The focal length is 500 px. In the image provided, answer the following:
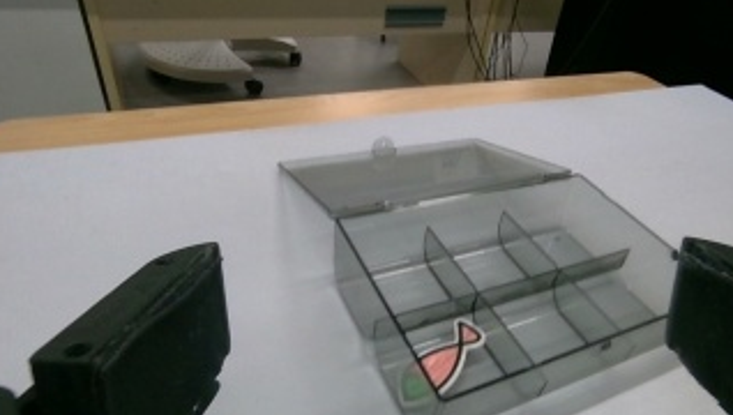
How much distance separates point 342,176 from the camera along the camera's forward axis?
39.1 cm

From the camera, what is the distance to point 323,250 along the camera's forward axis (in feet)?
1.058

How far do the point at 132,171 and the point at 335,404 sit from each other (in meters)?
0.240

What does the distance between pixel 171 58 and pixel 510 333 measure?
69.45 inches

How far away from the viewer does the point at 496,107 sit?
53.0 cm

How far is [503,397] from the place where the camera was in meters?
0.214

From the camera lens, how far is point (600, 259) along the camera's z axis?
301 mm

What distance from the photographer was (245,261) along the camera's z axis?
12.10 inches

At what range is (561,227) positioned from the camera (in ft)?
1.187

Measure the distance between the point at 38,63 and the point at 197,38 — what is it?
1.236 feet

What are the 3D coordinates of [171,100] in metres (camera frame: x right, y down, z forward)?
(-0.659, -0.362, 1.758)

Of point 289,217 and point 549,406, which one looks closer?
point 549,406

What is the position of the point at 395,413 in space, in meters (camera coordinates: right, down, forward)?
(0.014, 0.098, 0.233)

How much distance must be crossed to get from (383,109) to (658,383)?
0.371 metres

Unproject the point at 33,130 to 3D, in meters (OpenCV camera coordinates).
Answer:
(-0.285, -0.066, 0.447)

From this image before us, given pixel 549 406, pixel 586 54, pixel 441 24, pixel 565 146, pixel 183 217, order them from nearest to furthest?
pixel 549 406, pixel 183 217, pixel 565 146, pixel 586 54, pixel 441 24

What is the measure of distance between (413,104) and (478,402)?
403 mm

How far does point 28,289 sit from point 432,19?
156.0cm

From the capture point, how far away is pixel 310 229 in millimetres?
338

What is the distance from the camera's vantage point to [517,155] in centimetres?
43.9

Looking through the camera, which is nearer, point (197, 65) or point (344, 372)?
point (344, 372)

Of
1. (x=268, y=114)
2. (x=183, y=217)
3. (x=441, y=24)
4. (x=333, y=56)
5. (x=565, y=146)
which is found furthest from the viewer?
(x=333, y=56)

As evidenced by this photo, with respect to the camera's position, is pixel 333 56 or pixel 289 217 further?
pixel 333 56
